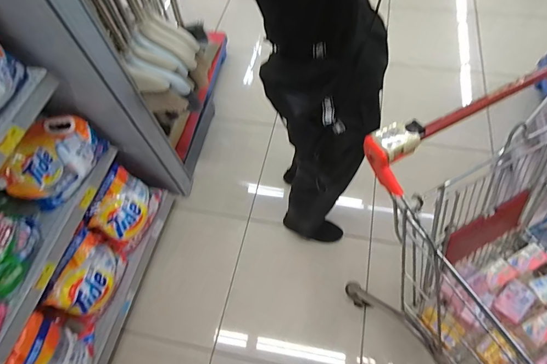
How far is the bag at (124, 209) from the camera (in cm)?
141.2
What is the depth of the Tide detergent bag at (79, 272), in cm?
128.2
